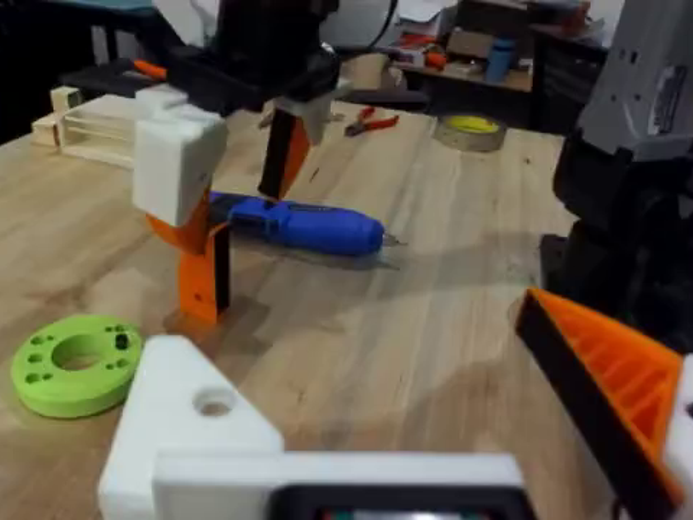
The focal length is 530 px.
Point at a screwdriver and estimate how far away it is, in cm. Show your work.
Position in the image: (292, 223)
Edge pixels: (295, 247), (300, 204)
Apparent size = √((300 - 295)² + (247 - 204)²) = 43 px
True size ≈ 4.3 cm
Distance from the camera = focal length · true size / apparent size = 530 · 4.3 / 43 = 53.0 cm
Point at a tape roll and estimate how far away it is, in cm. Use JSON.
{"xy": [472, 130], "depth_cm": 79.5}
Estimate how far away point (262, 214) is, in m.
0.52
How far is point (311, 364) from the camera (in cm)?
39.8
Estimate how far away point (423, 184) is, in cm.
68.5
